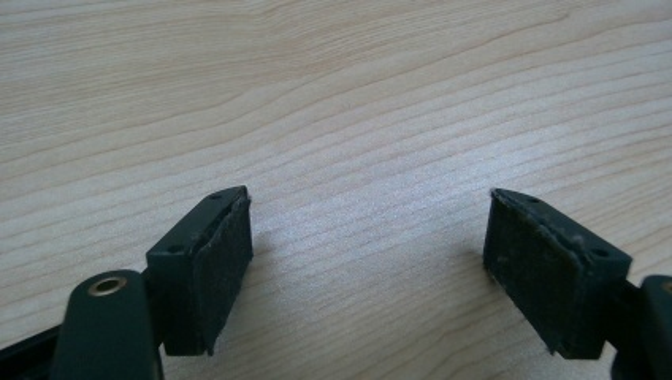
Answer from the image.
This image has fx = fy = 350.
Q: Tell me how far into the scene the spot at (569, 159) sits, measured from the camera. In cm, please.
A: Roughly 13.0 cm.
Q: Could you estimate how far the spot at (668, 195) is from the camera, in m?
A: Roughly 0.123 m.
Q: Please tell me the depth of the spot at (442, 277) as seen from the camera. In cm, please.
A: Roughly 11.0 cm.
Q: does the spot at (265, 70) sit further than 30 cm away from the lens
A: No.
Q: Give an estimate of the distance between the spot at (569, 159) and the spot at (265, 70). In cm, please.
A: Roughly 12.8 cm.
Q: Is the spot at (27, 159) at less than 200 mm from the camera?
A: Yes.
